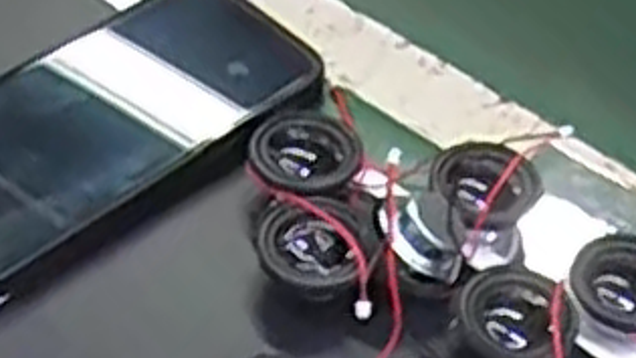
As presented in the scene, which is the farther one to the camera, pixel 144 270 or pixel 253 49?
pixel 253 49

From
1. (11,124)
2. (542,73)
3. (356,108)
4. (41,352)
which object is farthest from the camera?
(542,73)

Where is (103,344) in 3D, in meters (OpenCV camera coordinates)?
(-0.063, 0.049, 0.369)

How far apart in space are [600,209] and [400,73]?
0.309ft

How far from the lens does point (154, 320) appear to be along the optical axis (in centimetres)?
37.8

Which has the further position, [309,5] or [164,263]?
[309,5]

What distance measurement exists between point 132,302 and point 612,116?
2.257 ft

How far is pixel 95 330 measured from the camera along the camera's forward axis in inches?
14.65

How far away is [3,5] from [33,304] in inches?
5.87

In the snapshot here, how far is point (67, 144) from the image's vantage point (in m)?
0.408

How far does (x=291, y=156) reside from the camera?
40.8 cm

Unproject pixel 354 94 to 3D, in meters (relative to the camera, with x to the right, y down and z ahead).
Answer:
(0.013, -0.031, 0.454)

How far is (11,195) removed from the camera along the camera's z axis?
39.0cm

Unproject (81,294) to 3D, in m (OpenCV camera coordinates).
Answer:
(-0.072, 0.035, 0.382)

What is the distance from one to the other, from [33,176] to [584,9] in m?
0.660

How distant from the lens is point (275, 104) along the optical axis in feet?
1.389

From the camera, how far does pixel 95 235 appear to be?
0.392 meters

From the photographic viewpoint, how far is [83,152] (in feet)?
1.331

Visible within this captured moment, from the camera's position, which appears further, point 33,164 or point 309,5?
point 309,5

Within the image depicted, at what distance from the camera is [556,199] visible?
411 mm

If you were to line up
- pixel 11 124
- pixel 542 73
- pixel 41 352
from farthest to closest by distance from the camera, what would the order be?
pixel 542 73 > pixel 11 124 > pixel 41 352

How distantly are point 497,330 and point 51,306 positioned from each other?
0.136 metres

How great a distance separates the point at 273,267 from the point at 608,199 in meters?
0.122
